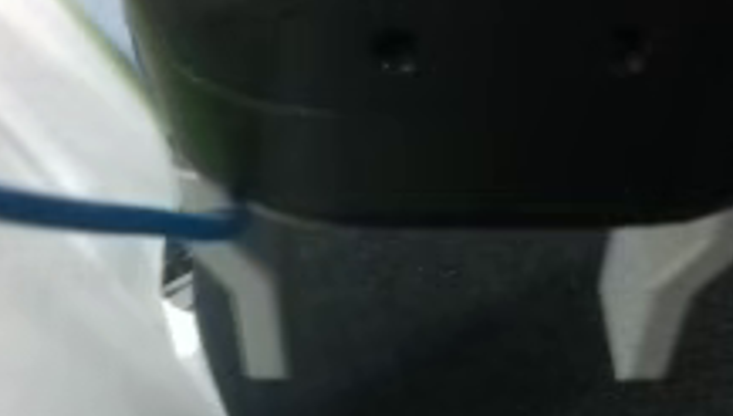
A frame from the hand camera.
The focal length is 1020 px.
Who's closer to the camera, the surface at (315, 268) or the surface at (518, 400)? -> The surface at (518, 400).
